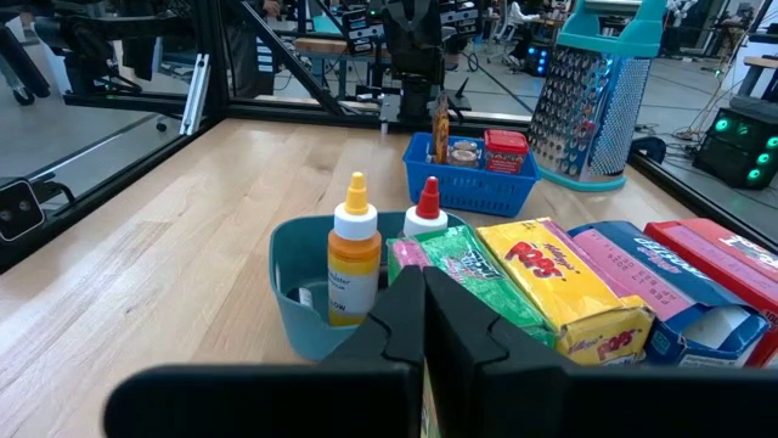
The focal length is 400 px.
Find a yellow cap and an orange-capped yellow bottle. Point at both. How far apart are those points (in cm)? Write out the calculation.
Yellow cap: pixel (358, 189), depth ≈ 24.3 cm
Orange-capped yellow bottle: pixel (355, 236), depth ≈ 24.9 cm
Offset across the image ≈ 2.9 cm
Depth offset = 24.9 - 24.3 = 0.6 cm
Total distance = √(offset across the image² + depth offset²) = √(2.9² + 0.6²) = 3.0 cm
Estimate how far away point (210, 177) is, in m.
0.51
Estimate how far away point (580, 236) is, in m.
0.18
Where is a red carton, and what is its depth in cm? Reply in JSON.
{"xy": [736, 262], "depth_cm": 17.7}
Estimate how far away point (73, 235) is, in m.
0.38
